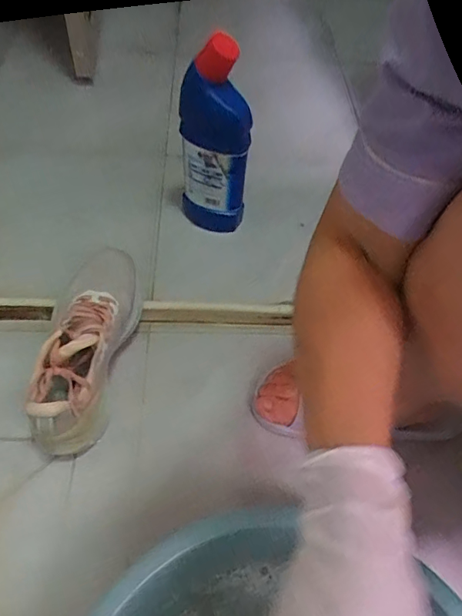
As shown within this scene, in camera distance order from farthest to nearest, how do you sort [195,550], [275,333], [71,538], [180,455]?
1. [275,333]
2. [180,455]
3. [71,538]
4. [195,550]

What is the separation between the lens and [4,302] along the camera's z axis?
2.077 feet

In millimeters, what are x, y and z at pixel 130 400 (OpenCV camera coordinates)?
(-126, 115, 592)

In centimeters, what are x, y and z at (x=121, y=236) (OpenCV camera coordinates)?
(-27.6, -17.9, 118.9)

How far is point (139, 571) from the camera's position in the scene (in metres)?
0.359

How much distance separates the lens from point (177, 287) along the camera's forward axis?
0.795 meters

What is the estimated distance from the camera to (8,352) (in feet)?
2.048

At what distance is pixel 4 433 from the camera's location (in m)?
0.552

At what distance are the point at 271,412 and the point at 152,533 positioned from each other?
185 millimetres

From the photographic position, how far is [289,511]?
15.51 inches

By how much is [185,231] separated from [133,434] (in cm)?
34.6

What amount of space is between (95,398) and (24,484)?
121 mm

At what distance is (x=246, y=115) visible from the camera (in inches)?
25.85

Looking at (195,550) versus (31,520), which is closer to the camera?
(195,550)

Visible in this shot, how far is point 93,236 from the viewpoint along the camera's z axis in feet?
3.697

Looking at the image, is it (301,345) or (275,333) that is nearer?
(301,345)

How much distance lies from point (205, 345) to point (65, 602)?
12.89 inches

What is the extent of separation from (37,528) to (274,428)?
0.276 metres

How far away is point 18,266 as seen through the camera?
1036 millimetres

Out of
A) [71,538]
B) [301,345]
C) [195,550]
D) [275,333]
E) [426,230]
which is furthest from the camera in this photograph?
[275,333]

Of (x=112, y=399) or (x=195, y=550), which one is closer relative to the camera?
(x=195, y=550)

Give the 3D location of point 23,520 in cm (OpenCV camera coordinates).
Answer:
(-21.7, 22.3, 49.4)

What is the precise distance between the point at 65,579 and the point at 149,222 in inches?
36.56
